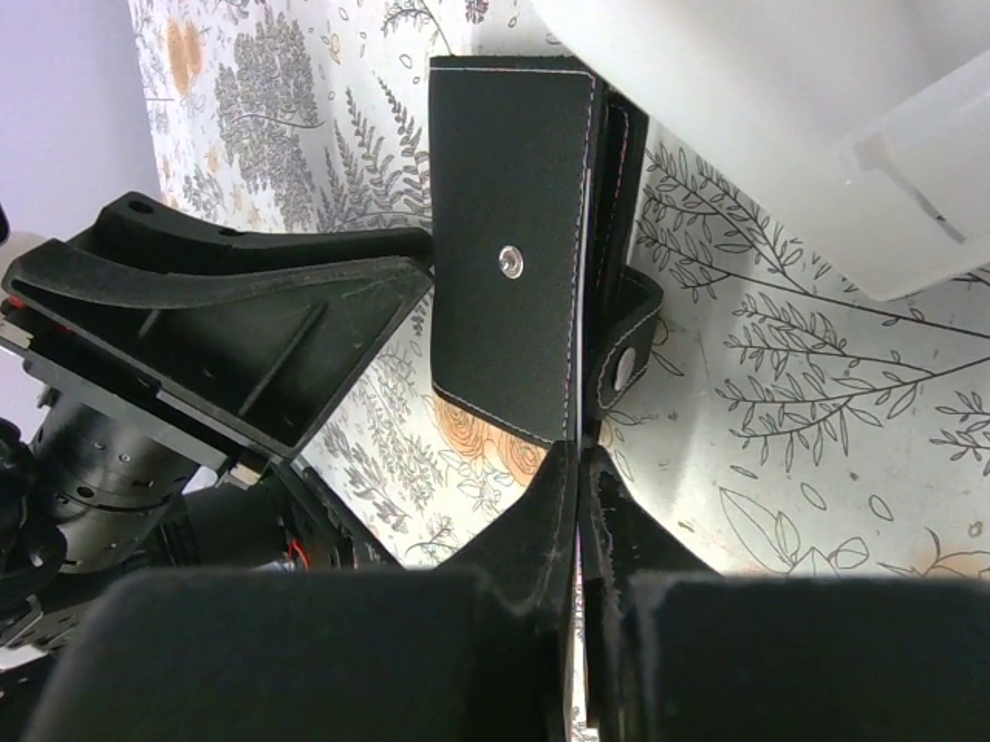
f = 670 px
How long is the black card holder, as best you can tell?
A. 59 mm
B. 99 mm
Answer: B
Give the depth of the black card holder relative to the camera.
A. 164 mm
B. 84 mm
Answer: A
